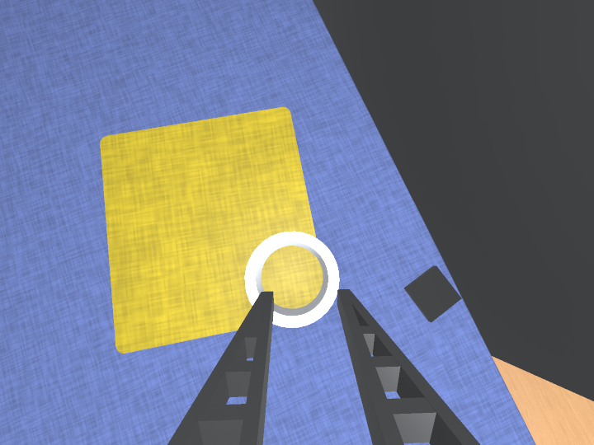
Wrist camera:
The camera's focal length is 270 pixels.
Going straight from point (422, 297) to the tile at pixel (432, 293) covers 13 millimeters.
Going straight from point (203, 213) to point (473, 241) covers 754 millimeters.
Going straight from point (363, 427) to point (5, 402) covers 403 millimeters.
